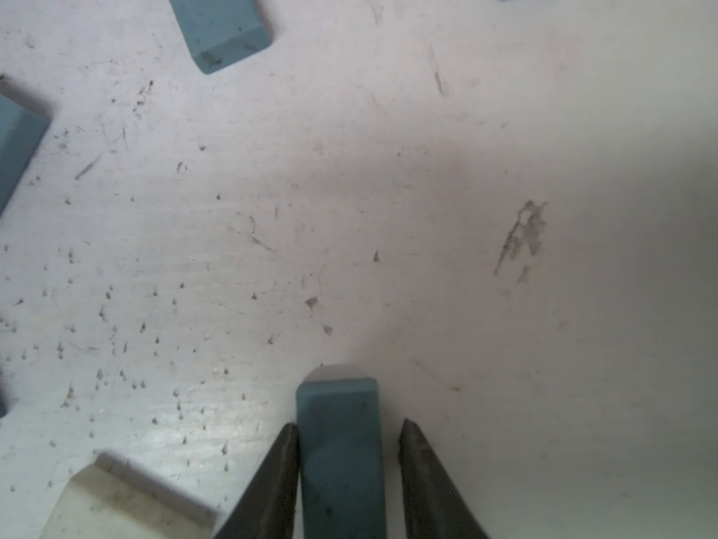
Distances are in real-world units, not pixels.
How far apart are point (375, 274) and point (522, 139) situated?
6.4 centimetres

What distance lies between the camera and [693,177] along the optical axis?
104 millimetres

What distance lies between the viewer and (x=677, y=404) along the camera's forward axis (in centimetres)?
10.1

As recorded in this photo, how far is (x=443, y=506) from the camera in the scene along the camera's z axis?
2.54 inches

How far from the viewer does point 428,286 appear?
10.0 centimetres

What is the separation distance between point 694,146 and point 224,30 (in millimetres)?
156

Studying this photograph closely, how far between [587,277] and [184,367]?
0.135 meters

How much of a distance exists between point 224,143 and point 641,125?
0.458 feet

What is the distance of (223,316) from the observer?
98 millimetres

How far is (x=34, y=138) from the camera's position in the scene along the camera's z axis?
0.095m

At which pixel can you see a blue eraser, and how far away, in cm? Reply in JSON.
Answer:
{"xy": [337, 466], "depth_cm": 8.8}

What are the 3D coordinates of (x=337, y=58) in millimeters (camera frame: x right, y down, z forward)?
(-7, -66, 101)

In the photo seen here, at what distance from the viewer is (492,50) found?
103 millimetres

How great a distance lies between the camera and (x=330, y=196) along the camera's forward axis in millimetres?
100

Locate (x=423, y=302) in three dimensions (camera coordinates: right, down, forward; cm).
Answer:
(2.1, 1.0, 10.0)
